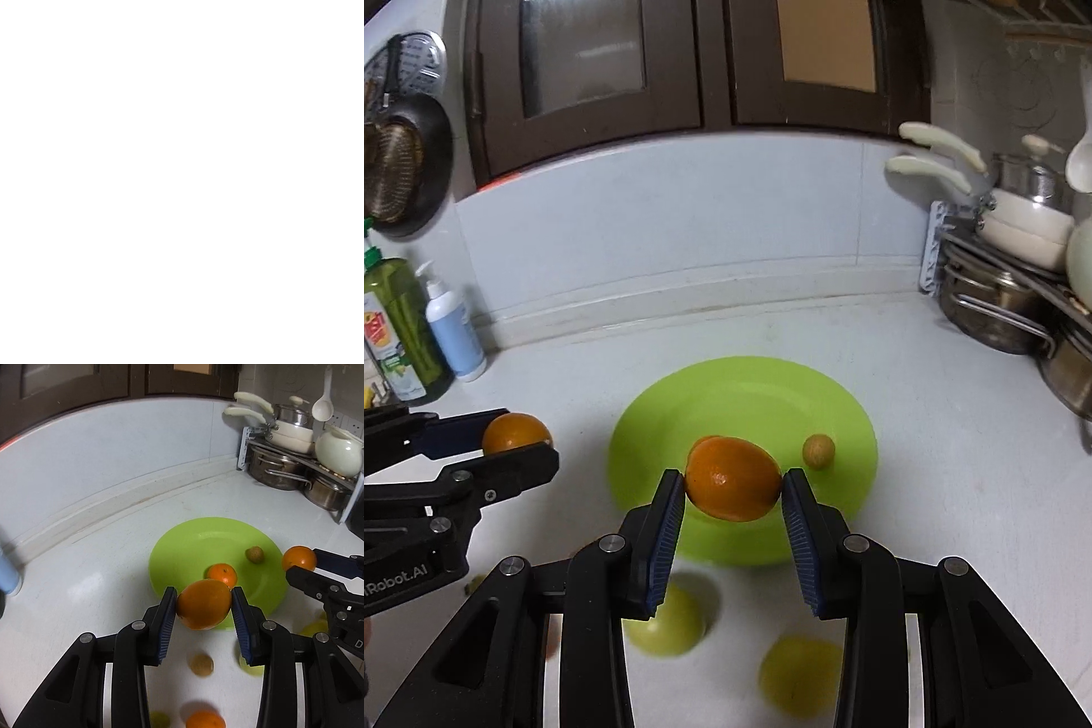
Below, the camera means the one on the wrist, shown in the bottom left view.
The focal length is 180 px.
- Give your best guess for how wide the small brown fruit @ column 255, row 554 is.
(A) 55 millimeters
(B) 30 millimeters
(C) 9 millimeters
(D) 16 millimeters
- (B)
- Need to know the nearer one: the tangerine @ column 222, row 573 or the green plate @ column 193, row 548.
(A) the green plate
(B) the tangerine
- (B)
